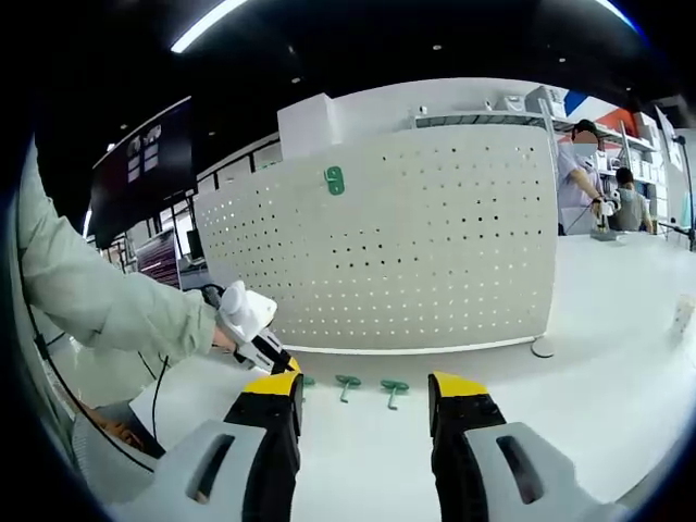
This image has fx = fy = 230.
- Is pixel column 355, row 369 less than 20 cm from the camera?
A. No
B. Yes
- A. No
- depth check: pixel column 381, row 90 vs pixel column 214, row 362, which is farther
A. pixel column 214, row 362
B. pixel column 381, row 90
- B. pixel column 381, row 90
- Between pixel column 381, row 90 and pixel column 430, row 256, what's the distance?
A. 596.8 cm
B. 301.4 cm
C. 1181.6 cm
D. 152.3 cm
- B. 301.4 cm
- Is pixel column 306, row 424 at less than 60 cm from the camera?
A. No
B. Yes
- B. Yes
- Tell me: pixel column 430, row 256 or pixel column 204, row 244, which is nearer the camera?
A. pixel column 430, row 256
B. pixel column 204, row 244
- A. pixel column 430, row 256
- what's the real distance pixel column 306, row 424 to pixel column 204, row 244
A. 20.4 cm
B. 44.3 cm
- B. 44.3 cm
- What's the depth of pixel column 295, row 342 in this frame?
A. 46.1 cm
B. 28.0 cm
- A. 46.1 cm
